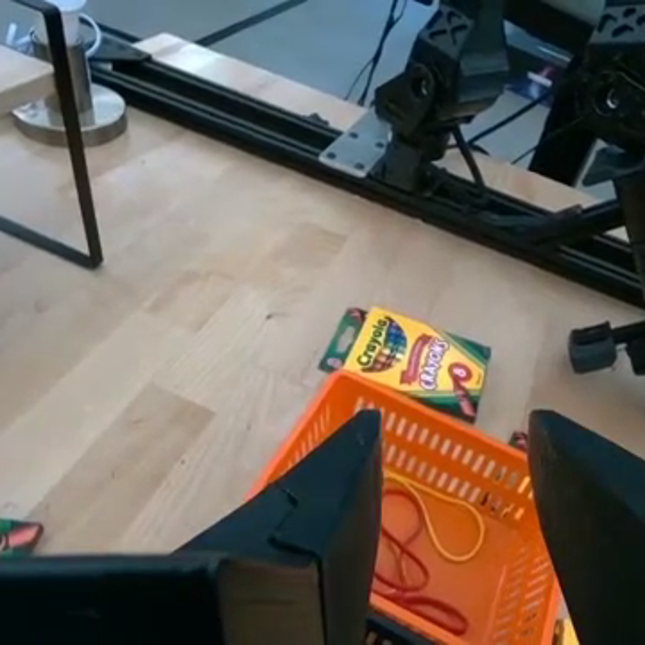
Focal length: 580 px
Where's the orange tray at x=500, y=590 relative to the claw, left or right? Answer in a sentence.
The side of the gripper that the orange tray at x=500, y=590 is on is the right.
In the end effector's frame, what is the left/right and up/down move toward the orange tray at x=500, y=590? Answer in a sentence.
The sideways and vertical offset from the gripper's axis to the orange tray at x=500, y=590 is 1.8 in to the right and 7.5 in down.
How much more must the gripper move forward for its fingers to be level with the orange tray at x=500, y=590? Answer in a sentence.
The axial distance from the jaws to the orange tray at x=500, y=590 is 6.1 in.
